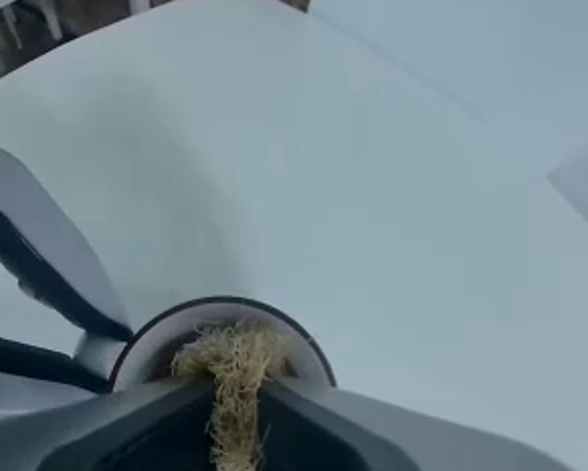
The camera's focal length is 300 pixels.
When you look at this picture and think about how far things are from the camera, which would you say is nearer, point (69, 235) or point (322, 199)? point (69, 235)
Which sits closer to the camera, point (138, 356) or point (150, 215), in this frame? point (138, 356)
Point (269, 21) vs point (178, 49), which is nearer the lens? point (178, 49)
What's the range from the camera to point (95, 152)? No need to be exact. Say it as you would aloud. two hundred twenty-six millimetres
